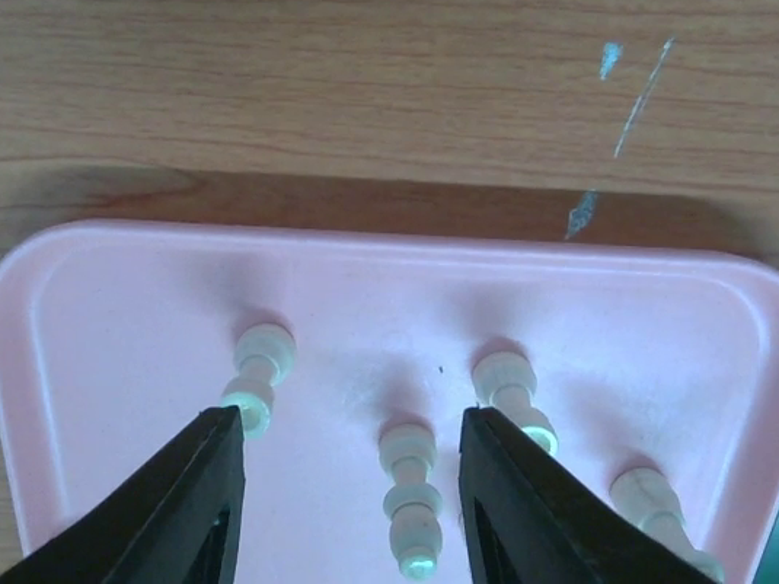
How much further along its pointing direction must the tool tip go to reach the level of the pink tray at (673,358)?

5.7 cm

The pink tray sits on which side of the fingers, left or right?

right

